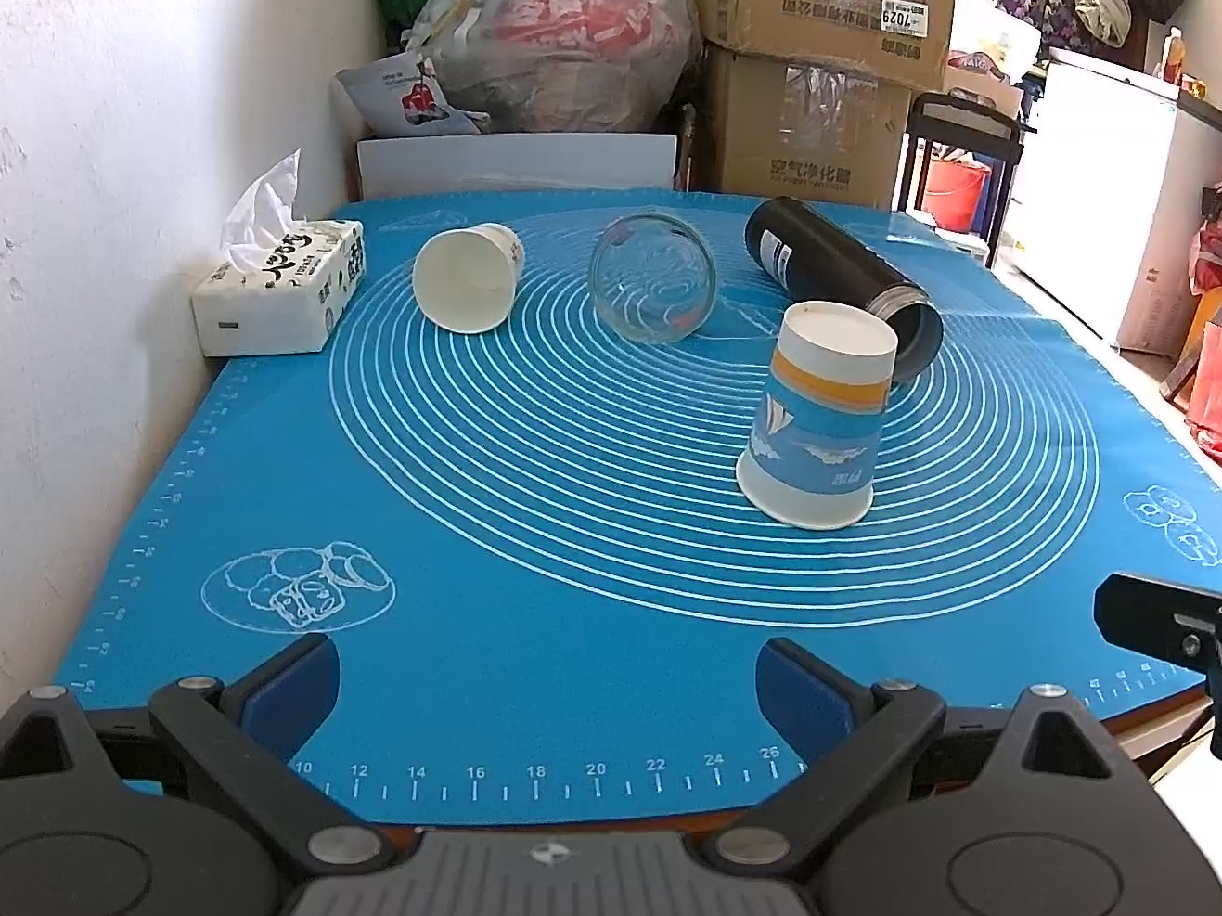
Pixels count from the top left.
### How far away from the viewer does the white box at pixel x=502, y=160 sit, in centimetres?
71.2 cm.

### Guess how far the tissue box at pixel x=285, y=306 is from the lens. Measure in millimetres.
405 mm.

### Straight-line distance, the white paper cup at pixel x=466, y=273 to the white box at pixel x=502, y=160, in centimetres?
36.5 cm.

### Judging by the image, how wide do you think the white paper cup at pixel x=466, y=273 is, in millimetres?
68 mm.

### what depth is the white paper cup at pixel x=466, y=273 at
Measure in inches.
16.7 in.

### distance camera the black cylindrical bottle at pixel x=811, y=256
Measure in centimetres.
44.5 cm.

